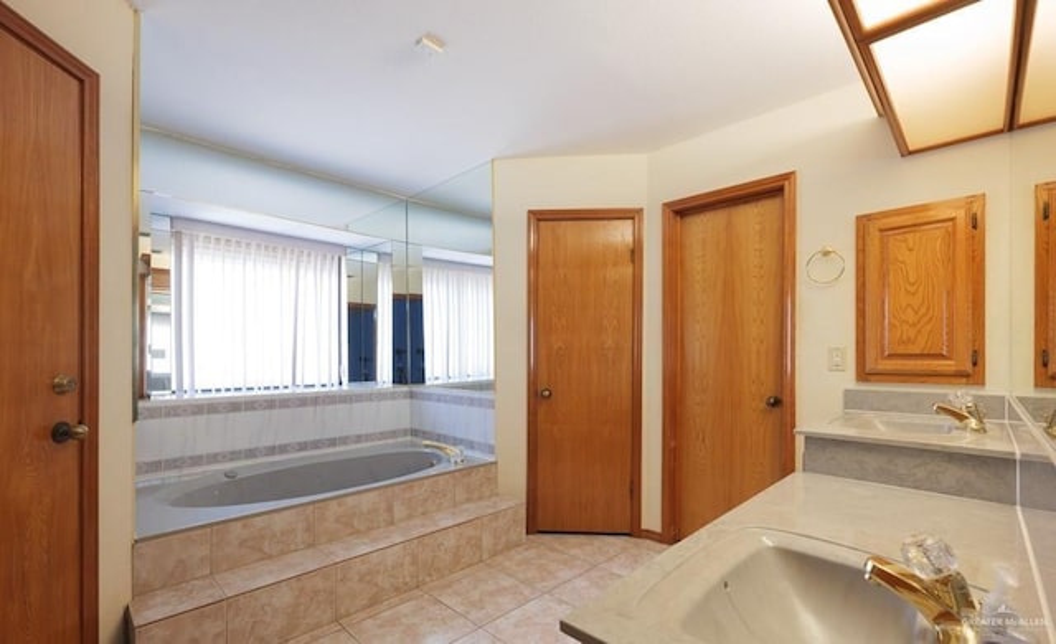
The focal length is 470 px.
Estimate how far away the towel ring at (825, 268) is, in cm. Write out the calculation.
Opposite edges: (804, 265), (846, 265)
Actual size ≈ 18.9 cm
Size in the image = 846 - 804 = 42 px
Distance = focal length * actual size / size in the image = 470 * 18.9 / 42 = 211.5 cm
